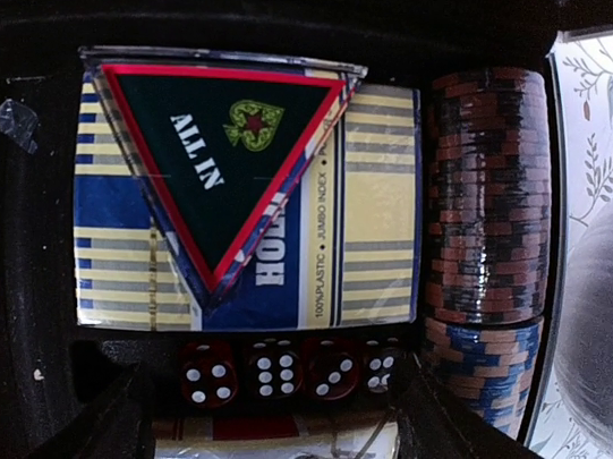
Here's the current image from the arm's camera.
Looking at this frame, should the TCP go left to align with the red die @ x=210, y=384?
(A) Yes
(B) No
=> A
